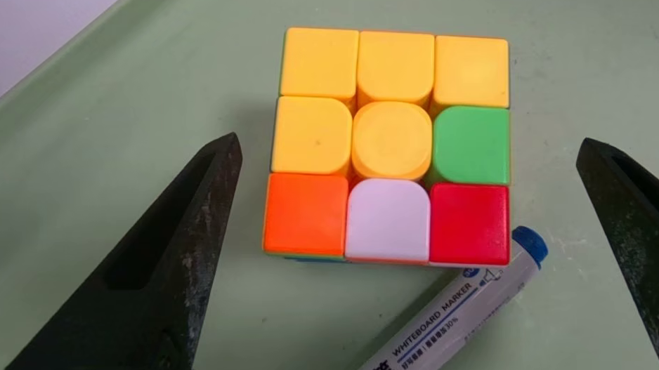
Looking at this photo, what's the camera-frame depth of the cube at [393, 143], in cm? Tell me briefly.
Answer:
The camera is separated from the cube at [393, 143] by 10.5cm.
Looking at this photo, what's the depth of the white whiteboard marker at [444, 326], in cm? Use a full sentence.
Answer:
The camera is separated from the white whiteboard marker at [444, 326] by 13.3cm.
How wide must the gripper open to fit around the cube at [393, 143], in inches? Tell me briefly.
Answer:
The cube at [393, 143] is roughly 0.7in across.
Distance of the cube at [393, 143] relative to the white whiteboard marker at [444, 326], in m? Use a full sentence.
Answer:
The distance of the white whiteboard marker at [444, 326] from the cube at [393, 143] is about 0.062m.
